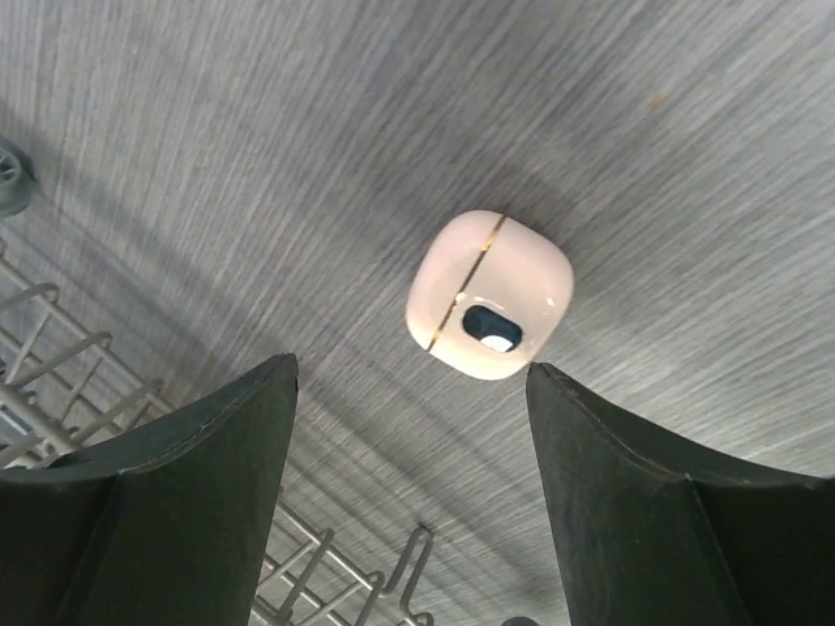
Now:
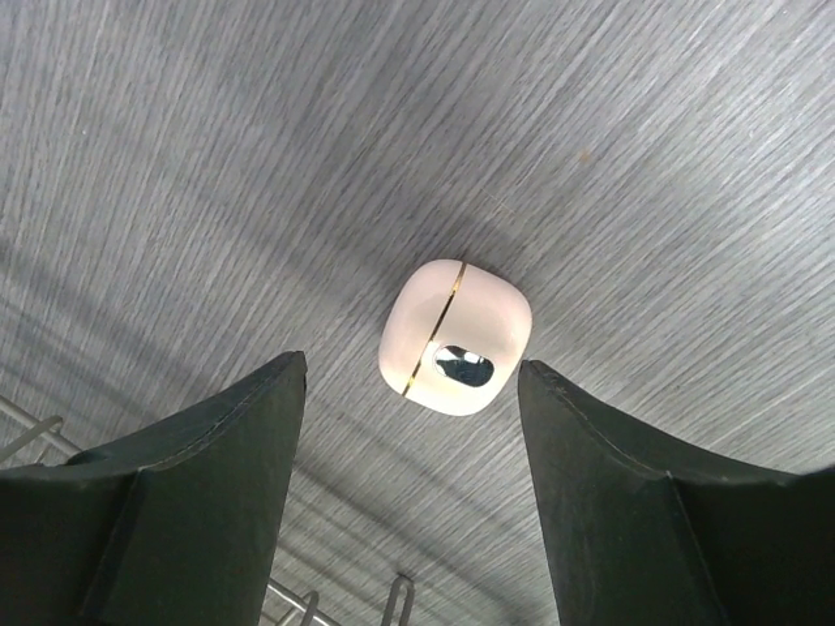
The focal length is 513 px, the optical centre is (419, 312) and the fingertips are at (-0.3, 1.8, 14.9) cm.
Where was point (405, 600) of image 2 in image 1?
[422, 550]
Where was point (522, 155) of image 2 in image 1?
[582, 96]
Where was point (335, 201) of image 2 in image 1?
[374, 138]
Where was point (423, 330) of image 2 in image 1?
[451, 288]
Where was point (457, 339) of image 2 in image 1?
[486, 300]
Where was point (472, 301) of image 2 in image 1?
[506, 262]
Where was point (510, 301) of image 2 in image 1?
[550, 265]
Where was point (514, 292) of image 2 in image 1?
[556, 255]
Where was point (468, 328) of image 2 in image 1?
[499, 290]
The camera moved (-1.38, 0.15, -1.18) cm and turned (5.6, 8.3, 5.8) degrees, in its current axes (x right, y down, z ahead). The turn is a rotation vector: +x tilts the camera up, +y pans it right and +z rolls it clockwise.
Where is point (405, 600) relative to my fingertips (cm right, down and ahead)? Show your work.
Match in image 1: (422, 550)
Lens distortion: small
Without the rotation = (422, 550) rotated by (-5.6, -8.3, -5.8) degrees = (374, 618)
Shift in x = 374 - 405 = -31 px
Pixels from centre = 374 - 419 = -45 px
Depth = (focal length · move right - pixels from centre · move ahead) / shift = (513 · (-1.38) - (-45) · (-1.18)) / (-31) = (-707.94 - 53.1) / (-31) = -761.04 / (-31) = 24.5 cm
Right of the camera = (x - centre x) · depth / focal length = (405 - 419) · 24.5 / 513 = -0.7 cm
Down from the camera = (y - centre y) · depth / focal length = (600 - 312) · 24.5 / 513 = 13.8 cm
Offset = (right, down, depth) - fingertips = (-0.7, 13.8, 24.5) - (-0.3, 1.8, 14.9) = (-0.4, 12.0, 9.6) cm
Between the fingers? no
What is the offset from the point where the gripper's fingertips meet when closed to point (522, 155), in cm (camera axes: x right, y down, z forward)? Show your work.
Match in image 1: (582, 96)
Lens distortion: small
Without the rotation = (582, 96) rotated by (-5.6, -8.3, -5.8) degrees = (481, 148)
Shift in x = 481 - 522 = -41 px
Pixels from centre = 481 - 419 = 62 px
Depth = (focal length · move right - pixels from centre · move ahead) / shift = (513 · (-1.38) - 62 · (-1.18)) / (-41) = (-707.94 - (-73.16)) / (-41) = -634.78 / (-41) = 15.5 cm
Right of the camera = (x - centre x) · depth / focal length = (522 - 419) · 15.5 / 513 = 3.1 cm
Down from the camera = (y - centre y) · depth / focal length = (155 - 312) · 15.5 / 513 = -4.7 cm
Offset = (right, down, depth) - fingertips = (3.1, -4.7, 15.5) - (-0.3, 1.8, 14.9) = (3.4, -6.5, 0.6) cm
Between the fingers? no
